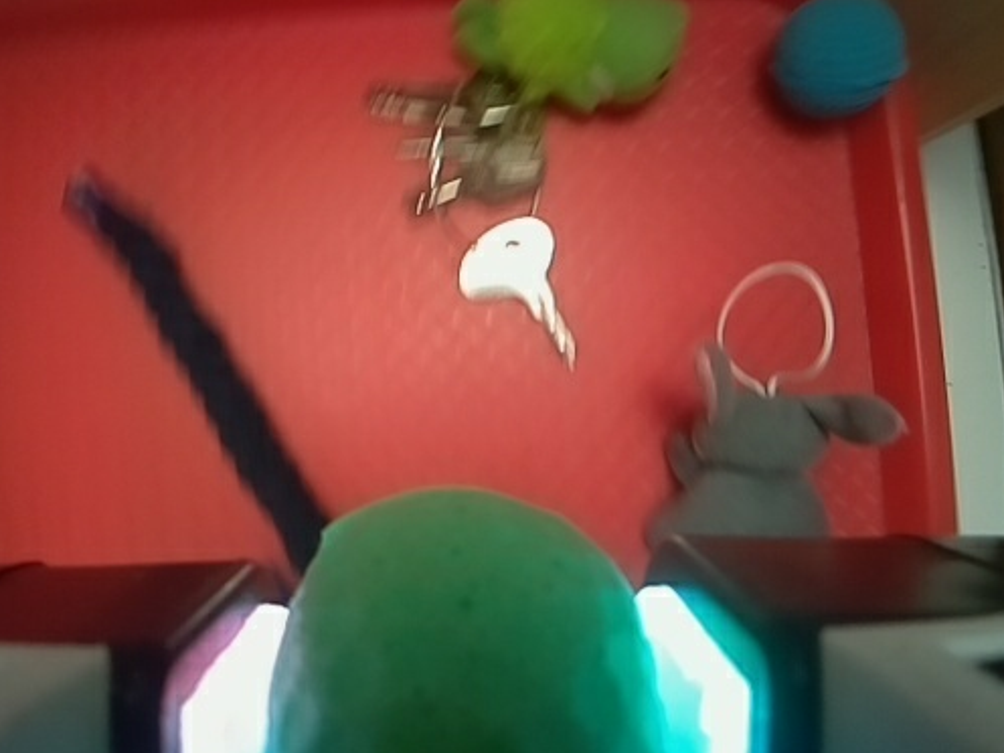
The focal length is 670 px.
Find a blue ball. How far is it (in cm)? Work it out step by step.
Pixel: (839, 55)
Endpoints: (774, 54), (903, 54)
Span in pixels = 903 - 774 = 129 px
Actual span ~ 3.9 cm
Distance = focal length * actual span / span in pixels = 670 * 3.9 / 129 = 20.3 cm
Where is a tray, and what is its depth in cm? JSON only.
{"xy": [11, 415], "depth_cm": 24.0}
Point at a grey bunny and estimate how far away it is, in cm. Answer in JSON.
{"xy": [743, 464], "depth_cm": 19.8}
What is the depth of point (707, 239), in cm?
23.2
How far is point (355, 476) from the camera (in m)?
0.234
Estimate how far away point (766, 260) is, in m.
0.232
